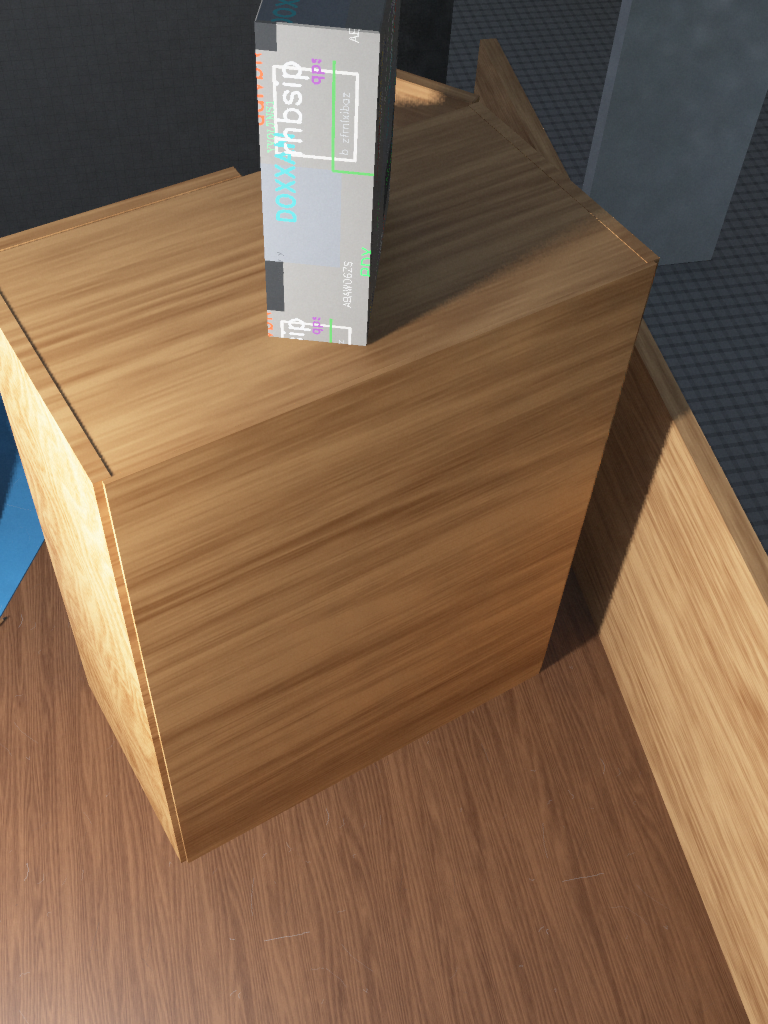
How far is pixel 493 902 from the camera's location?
1.051 m

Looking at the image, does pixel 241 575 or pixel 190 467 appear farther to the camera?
pixel 241 575

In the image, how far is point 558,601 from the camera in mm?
1101

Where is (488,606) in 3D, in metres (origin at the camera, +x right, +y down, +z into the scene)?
(0.093, 0.084, 1.024)

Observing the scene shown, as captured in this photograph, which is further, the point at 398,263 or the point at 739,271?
the point at 739,271

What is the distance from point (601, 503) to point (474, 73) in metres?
2.472

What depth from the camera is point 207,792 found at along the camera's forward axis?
38.59 inches

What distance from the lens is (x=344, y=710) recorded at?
1.013 m

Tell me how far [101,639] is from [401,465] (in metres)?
0.295

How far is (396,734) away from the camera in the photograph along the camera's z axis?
111.4 centimetres

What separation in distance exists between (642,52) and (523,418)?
1772mm

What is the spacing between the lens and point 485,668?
1119 millimetres

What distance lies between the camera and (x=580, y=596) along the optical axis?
1.271 meters

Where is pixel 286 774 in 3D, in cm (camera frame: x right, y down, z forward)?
(-8.8, 23.7, 104.1)

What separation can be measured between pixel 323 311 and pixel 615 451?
1.630 ft

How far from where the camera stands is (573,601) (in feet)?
4.154

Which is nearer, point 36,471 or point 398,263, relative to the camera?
point 398,263
